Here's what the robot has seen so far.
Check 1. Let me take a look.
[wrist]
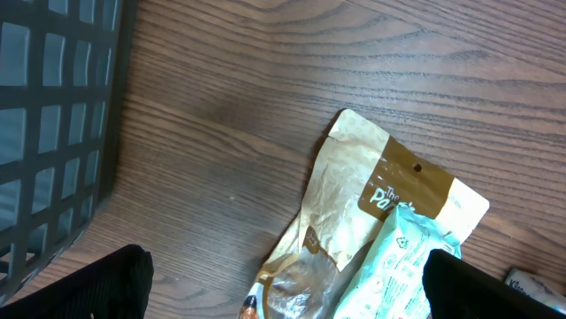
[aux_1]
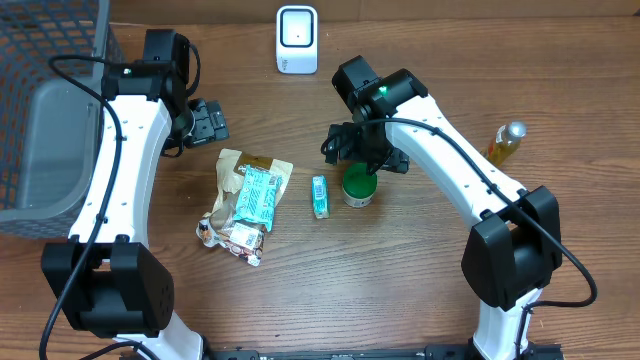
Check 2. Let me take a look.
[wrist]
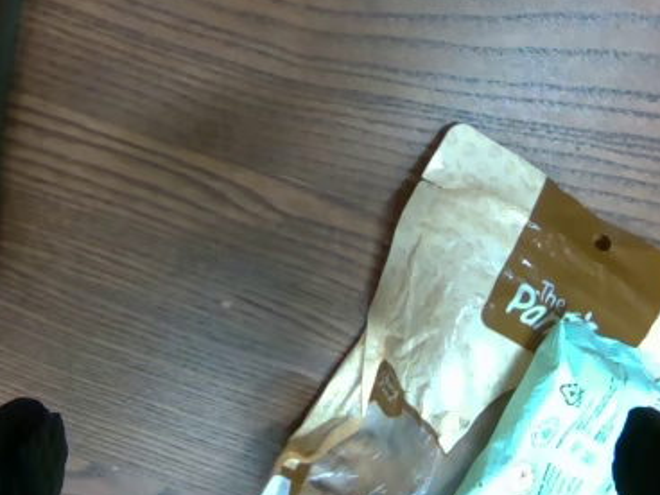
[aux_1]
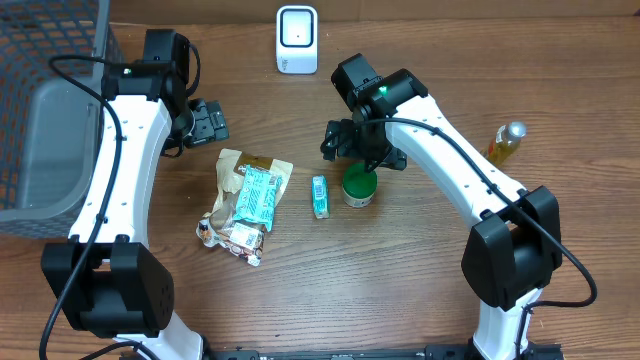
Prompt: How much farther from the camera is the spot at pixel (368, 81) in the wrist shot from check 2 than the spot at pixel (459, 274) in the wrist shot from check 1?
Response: 15.6 centimetres.

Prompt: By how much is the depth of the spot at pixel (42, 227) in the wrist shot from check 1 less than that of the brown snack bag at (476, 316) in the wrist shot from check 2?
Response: 5.0 centimetres.

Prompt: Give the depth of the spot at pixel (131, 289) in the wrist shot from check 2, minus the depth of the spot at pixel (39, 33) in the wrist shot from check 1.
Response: 13.4 centimetres.

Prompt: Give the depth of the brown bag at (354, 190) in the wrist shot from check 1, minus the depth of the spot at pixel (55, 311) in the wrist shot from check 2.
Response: -4.9 centimetres.

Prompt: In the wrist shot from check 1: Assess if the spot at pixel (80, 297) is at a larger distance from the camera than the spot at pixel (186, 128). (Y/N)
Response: N.

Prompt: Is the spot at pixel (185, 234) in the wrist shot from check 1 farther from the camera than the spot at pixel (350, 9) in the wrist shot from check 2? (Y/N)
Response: Y.

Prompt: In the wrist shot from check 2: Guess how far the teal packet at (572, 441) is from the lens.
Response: 21.6 centimetres.

